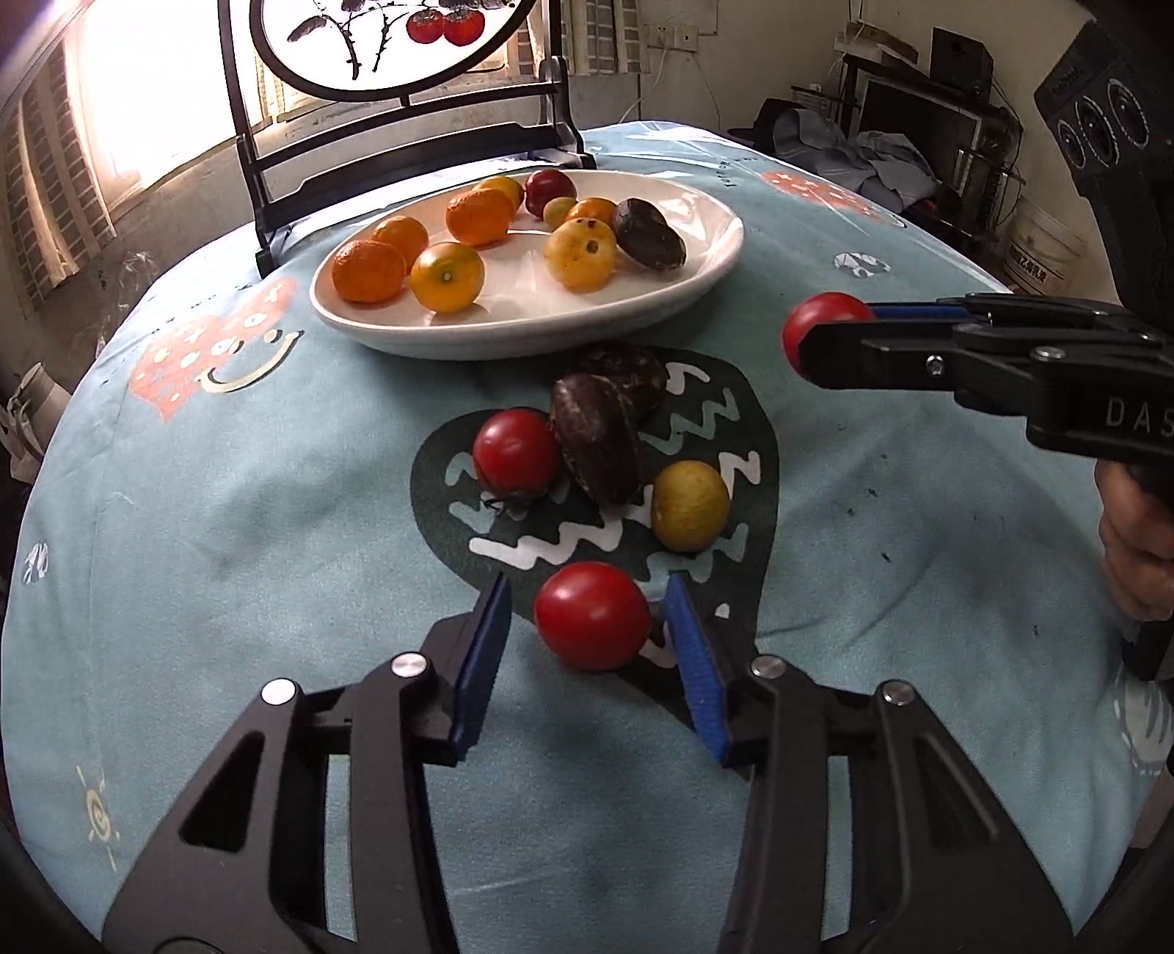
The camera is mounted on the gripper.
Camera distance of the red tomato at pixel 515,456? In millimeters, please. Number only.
139
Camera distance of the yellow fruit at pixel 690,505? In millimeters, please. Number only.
129
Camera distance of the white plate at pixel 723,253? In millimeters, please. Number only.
199
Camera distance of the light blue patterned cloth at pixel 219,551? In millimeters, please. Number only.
136
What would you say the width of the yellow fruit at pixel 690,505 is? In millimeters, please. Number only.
24
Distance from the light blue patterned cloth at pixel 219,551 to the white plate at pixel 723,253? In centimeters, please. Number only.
26.5
